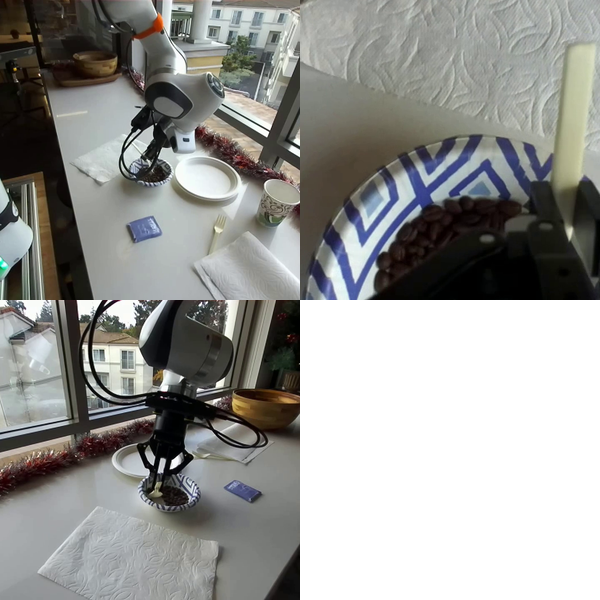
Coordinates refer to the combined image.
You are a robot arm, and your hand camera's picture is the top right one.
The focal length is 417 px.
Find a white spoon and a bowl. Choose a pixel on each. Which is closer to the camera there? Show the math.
White spoon: pixel (575, 109), depth ≈ 15.3 cm
Bowl: pixel (396, 199), depth ≈ 19.8 cm
Comparison: 15.3 < 19.8
Answer: white spoon
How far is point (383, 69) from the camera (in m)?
0.227
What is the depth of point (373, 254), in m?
0.202
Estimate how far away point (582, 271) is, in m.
0.100
